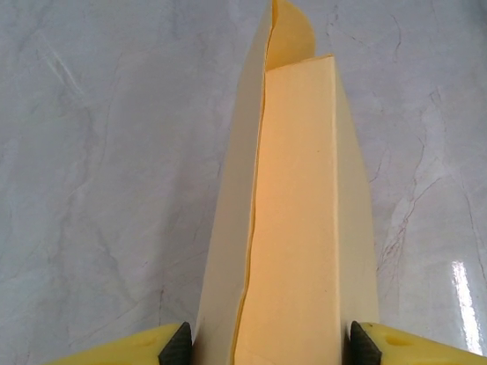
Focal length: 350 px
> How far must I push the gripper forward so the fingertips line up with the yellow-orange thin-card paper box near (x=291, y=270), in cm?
Around 0.6 cm
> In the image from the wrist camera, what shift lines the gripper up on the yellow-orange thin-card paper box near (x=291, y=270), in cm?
Right by 0.5 cm; up by 2.0 cm
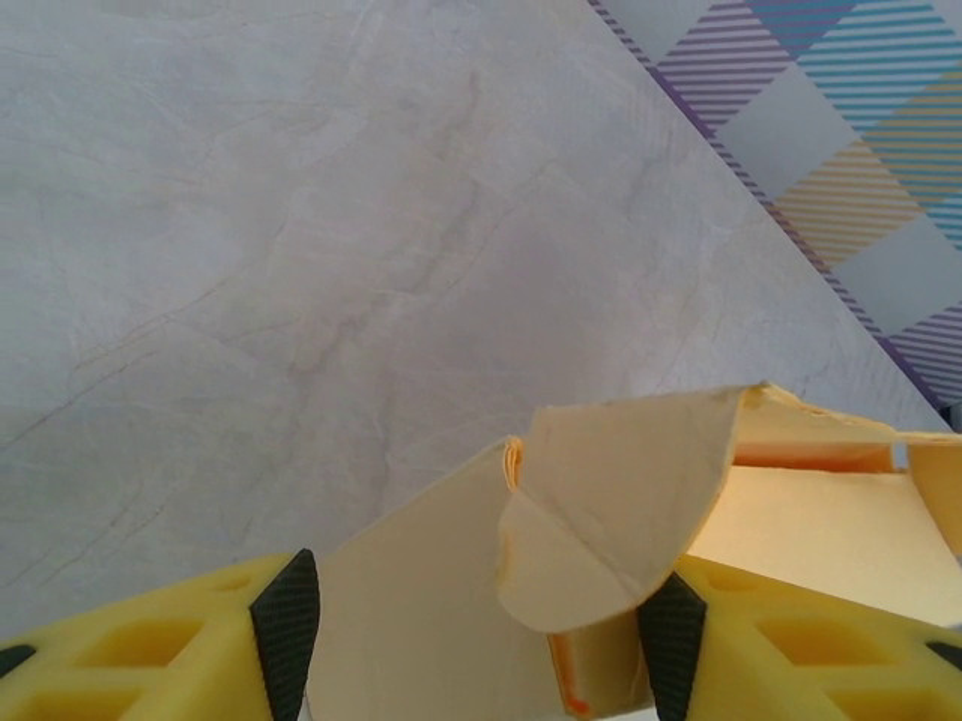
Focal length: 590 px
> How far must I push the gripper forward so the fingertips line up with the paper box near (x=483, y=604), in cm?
Around 0.9 cm
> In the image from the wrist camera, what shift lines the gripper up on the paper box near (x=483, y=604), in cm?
Right by 0.1 cm; down by 1.4 cm
